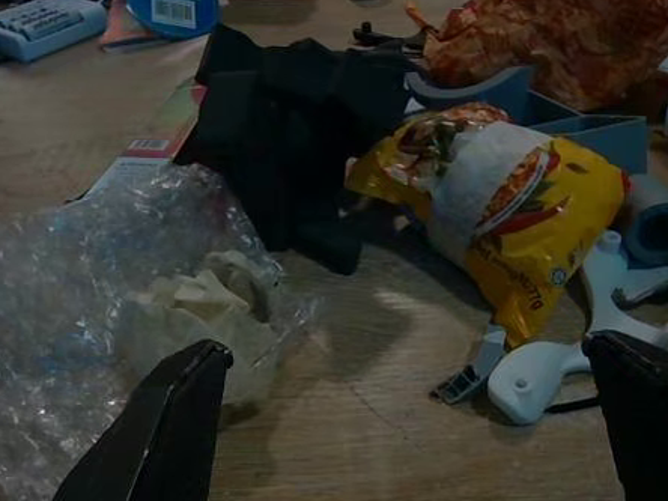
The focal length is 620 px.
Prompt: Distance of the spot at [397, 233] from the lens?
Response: ~28.8 cm.

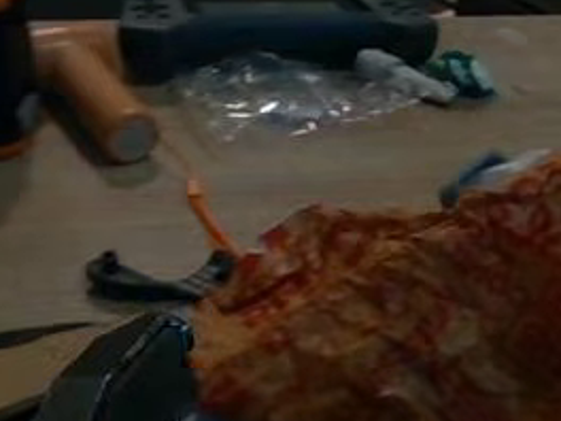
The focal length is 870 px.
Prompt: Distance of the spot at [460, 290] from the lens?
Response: ~28.5 cm.

